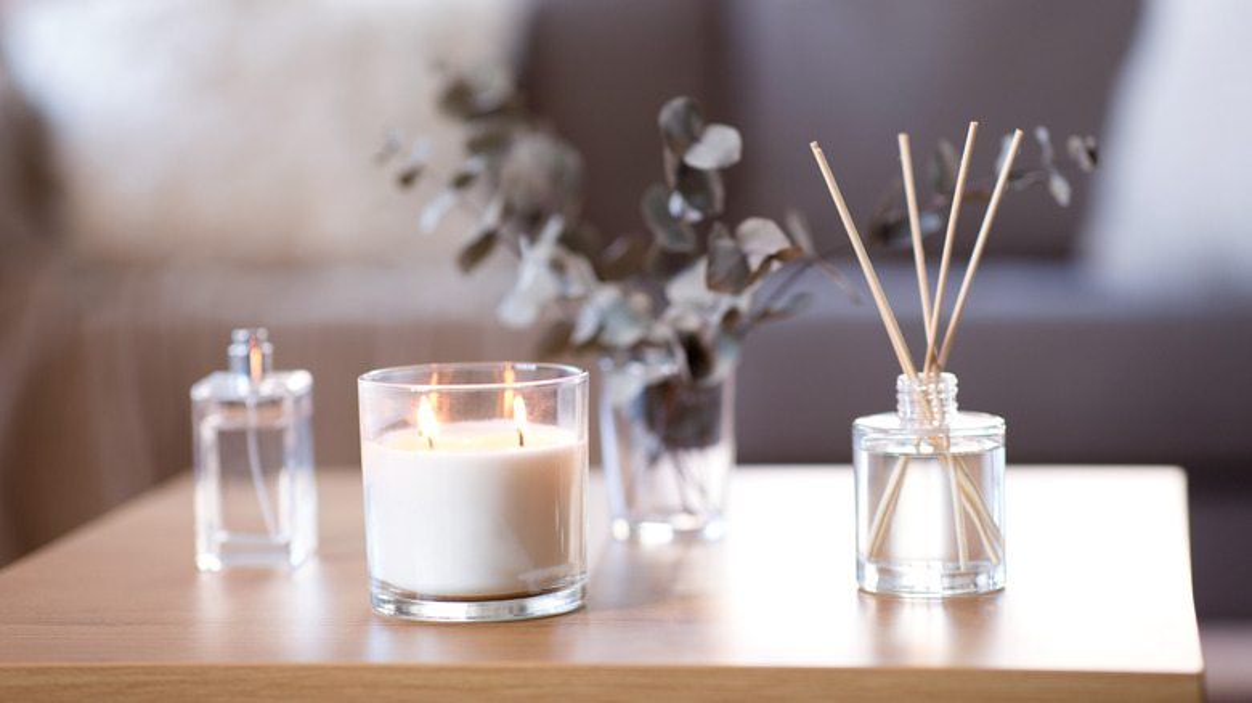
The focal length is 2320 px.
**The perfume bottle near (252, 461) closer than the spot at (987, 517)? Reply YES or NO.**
NO

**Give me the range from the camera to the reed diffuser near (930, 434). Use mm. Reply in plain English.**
The reed diffuser near (930, 434) sits about 1041 mm away.

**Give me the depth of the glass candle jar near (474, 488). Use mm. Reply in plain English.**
1008 mm.

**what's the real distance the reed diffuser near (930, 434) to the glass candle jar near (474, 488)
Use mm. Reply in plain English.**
They're about 206 mm apart.

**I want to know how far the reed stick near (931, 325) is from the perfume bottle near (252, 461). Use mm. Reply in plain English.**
370 mm

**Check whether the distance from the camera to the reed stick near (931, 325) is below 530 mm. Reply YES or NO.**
NO

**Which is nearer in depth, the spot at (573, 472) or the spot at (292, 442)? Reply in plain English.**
The spot at (573, 472) is nearer.

